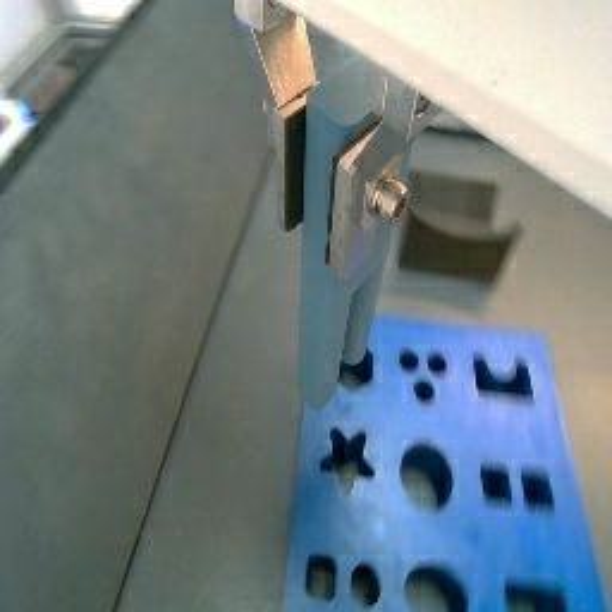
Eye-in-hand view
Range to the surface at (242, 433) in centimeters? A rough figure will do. 38 cm
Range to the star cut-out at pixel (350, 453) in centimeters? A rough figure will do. 34 cm
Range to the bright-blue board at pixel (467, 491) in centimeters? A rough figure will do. 30 cm
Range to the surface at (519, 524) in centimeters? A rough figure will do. 29 cm
